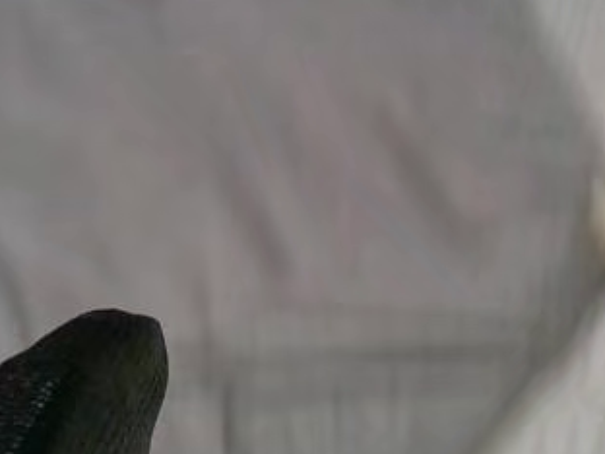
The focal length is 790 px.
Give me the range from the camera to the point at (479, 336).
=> 0.426 m.
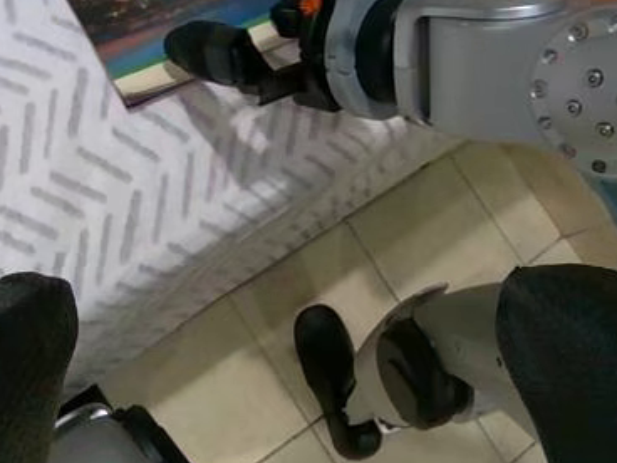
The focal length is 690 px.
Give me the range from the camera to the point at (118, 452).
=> 0.347 m.
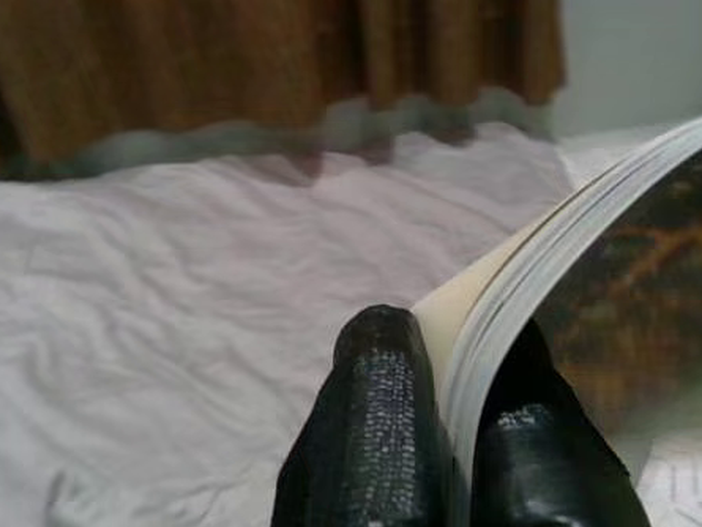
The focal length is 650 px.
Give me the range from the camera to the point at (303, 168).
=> 1.096 m.
